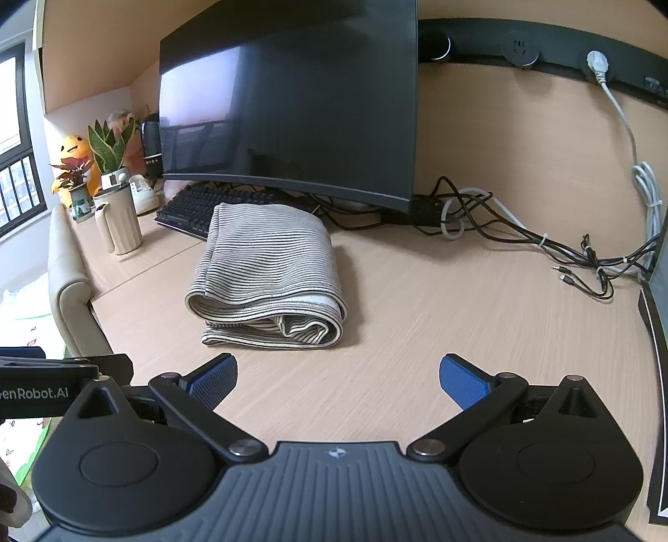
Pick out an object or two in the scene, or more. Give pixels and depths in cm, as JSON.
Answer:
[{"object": "desk", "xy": [418, 292], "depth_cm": 37.4}, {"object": "striped garment", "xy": [267, 275], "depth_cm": 32.1}]

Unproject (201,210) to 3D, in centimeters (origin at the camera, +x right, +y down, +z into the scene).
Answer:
(-29.0, -15.1, 57.8)

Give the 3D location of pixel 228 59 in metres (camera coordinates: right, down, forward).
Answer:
(-0.206, -0.410, 0.428)

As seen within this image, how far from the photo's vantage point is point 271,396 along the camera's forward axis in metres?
0.256

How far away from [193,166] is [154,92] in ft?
2.668

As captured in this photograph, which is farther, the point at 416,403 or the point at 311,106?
the point at 311,106

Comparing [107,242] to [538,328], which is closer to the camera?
[538,328]

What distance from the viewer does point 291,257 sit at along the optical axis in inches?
13.39

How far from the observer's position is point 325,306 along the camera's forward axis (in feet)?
0.946

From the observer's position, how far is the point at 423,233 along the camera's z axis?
50.7 cm

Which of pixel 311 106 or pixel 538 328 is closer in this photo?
pixel 538 328

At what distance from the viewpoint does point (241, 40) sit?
39.4 centimetres

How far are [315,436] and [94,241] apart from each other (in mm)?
793

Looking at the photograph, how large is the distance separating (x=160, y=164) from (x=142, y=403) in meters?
1.116

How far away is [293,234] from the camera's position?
0.358 metres

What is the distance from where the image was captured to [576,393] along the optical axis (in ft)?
0.225

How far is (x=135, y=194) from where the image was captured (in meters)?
0.742

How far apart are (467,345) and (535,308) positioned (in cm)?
12.2
